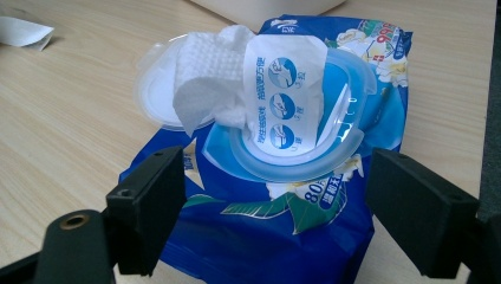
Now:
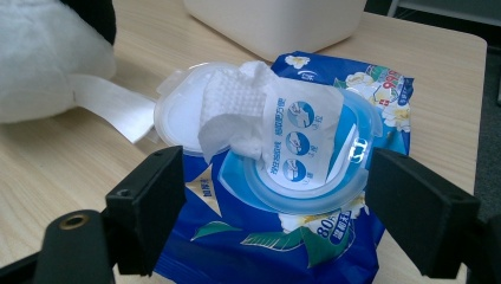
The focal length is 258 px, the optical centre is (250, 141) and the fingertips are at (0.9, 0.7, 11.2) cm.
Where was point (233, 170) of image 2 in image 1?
[218, 143]
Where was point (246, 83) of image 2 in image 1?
[223, 46]
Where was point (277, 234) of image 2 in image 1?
[261, 203]
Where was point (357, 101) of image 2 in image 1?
[349, 59]
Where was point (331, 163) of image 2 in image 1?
[321, 126]
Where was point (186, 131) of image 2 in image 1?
[166, 106]
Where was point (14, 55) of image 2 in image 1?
out of view
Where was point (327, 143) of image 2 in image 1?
[313, 103]
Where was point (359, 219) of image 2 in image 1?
[352, 181]
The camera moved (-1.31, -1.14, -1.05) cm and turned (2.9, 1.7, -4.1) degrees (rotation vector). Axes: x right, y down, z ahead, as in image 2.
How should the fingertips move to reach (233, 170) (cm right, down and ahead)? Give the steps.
In image 1: (218, 143)
Lens distortion: small
Corrected for the turn = (218, 143) rotated by (-2.9, -1.7, 4.1) degrees = (210, 154)
Disparity in x = 210 − 233 = -23 px
Pixels from centre = 210 − 250 = -40 px
Depth = (focal length × move right − pixels from centre × move ahead) ÷ disparity = (258 × (-1.31) − (-40) × (-1.05)) ÷ (-23) = (-337.98 − 42) ÷ (-23) = -379.98 ÷ (-23) = 16.5 cm
Right of the camera = (x − centre x) × depth ÷ focal length = (233 − 250) × 16.5 ÷ 258 = -1.1 cm
Down from the camera = (y − centre y) × depth ÷ focal length = (170 − 141) × 16.5 ÷ 258 = 1.9 cm
From the fingertips = (right, down, depth) − fingertips = (-1.1, 1.9, 16.5) − (0.9, 0.7, 11.2) = (-2.0, 1.2, 5.3) cm
Between the fingers? no
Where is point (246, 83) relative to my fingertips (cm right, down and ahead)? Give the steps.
In image 1: (223, 46)
Lens distortion: small
Corrected for the turn = (223, 46) rotated by (-2.9, -1.7, 4.1) degrees = (222, 58)
Disparity in y = 58 − 83 = -25 px
Pixels from centre = 58 − 141 = -83 px
Depth = (focal length × move down − pixels from centre × move ahead) ÷ disparity = (258 × (-1.14) − (-83) × (-1.05)) ÷ (-25) = (-294.12 − 87.15) ÷ (-25) = -381.27 ÷ (-25) = 15.3 cm
Right of the camera = (x − centre x) × depth ÷ focal length = (246 − 250) × 15.3 ÷ 258 = -0.2 cm
Down from the camera = (y − centre y) × depth ÷ focal length = (83 − 141) × 15.3 ÷ 258 = -3.4 cm
From the fingertips = (right, down, depth) − fingertips = (-0.2, -3.4, 15.3) − (0.9, 0.7, 11.2) = (-1.1, -4.1, 4.1) cm
Between the fingers? no
